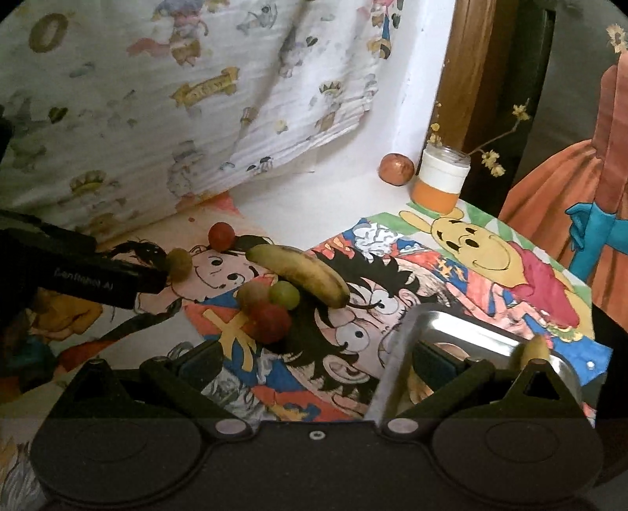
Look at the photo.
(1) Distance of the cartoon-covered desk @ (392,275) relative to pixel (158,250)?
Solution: approximately 0.254 metres
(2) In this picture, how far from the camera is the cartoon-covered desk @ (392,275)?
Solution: approximately 0.316 metres
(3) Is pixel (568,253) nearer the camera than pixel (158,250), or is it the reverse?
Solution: pixel (158,250)
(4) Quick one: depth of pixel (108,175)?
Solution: approximately 0.209 metres
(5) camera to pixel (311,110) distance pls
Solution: approximately 0.338 metres
